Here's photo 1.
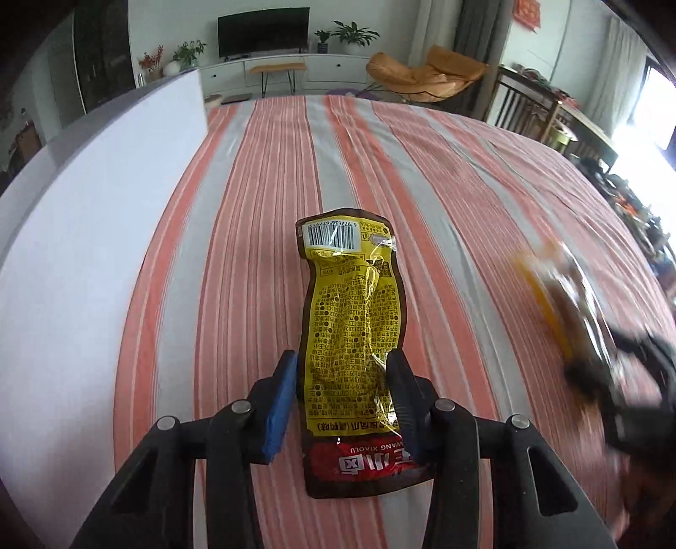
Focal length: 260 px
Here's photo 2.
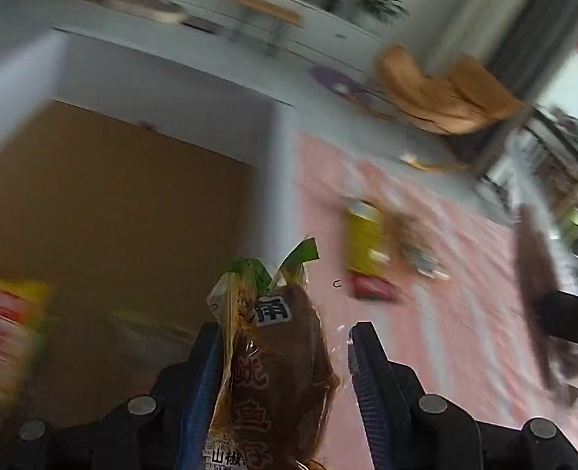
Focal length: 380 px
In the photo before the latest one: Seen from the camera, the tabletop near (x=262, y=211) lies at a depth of 0.180 m.
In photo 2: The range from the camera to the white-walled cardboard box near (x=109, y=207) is 0.344 m.
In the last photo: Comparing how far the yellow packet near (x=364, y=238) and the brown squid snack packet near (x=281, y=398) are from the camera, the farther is the yellow packet.
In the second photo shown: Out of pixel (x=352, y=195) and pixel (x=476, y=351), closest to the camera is pixel (x=476, y=351).
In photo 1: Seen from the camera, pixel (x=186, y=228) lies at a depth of 0.166 m.
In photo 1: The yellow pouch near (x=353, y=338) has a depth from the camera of 0.107 m.
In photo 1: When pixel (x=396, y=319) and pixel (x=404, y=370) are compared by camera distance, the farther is pixel (x=396, y=319).
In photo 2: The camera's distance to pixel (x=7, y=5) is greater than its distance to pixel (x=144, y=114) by 1.143 m.
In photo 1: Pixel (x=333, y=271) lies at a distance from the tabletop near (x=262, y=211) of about 0.095 m.
